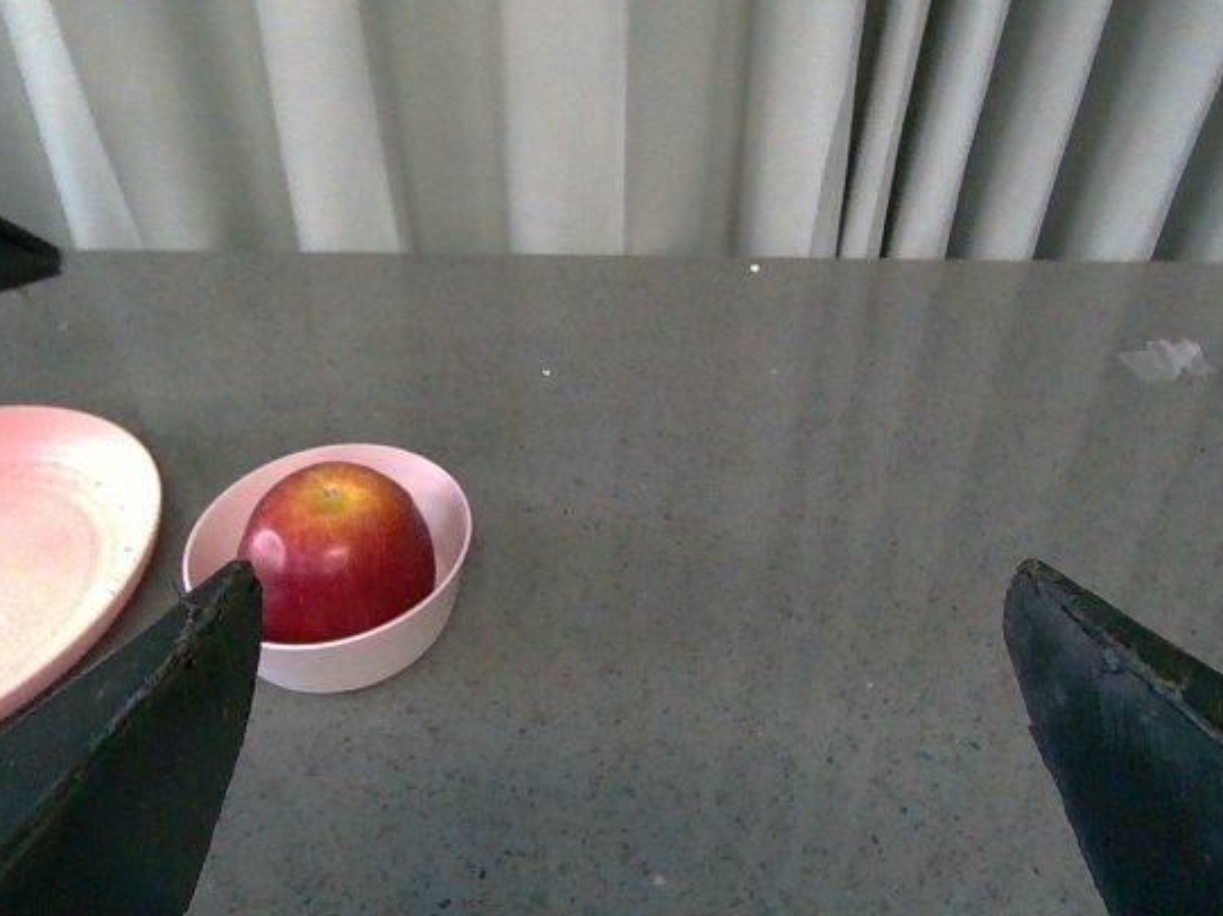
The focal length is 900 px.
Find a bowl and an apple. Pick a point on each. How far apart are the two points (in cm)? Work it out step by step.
Bowl: pixel (356, 661), depth ≈ 35.7 cm
Apple: pixel (335, 541), depth ≈ 35.1 cm
Offset across the image ≈ 4.9 cm
Depth offset = 35.7 - 35.1 = 0.6 cm
Distance = √(offset across the image² + depth offset²) = √(4.9² + 0.6²) = 4.9 cm
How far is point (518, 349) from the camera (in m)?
0.604
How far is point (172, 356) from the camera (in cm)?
59.9
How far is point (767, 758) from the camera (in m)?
0.346
